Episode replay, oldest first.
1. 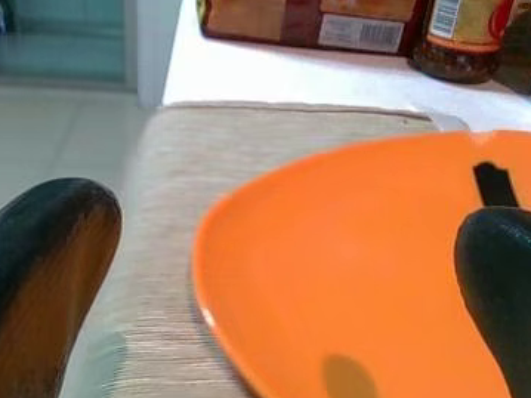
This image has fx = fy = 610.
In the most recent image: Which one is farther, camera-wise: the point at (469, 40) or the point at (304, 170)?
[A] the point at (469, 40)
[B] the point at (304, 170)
A

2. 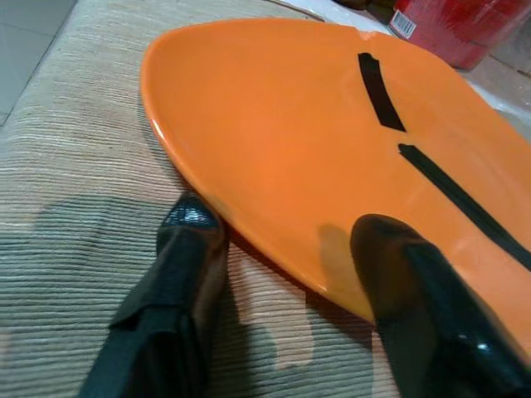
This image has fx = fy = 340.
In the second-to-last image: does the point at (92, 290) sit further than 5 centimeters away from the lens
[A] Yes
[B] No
A

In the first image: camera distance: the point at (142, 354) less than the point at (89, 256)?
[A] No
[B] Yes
A

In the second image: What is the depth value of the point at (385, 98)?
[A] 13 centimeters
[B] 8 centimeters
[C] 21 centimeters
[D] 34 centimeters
C

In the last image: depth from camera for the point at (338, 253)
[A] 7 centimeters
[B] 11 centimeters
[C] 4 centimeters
B

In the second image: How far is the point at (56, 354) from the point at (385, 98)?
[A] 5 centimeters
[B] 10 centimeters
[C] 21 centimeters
C

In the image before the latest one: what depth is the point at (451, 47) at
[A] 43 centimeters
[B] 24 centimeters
A

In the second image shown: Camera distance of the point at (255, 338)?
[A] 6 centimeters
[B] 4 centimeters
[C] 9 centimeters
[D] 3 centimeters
C

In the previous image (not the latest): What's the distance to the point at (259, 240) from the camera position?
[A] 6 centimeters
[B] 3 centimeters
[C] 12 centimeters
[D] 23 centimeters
D

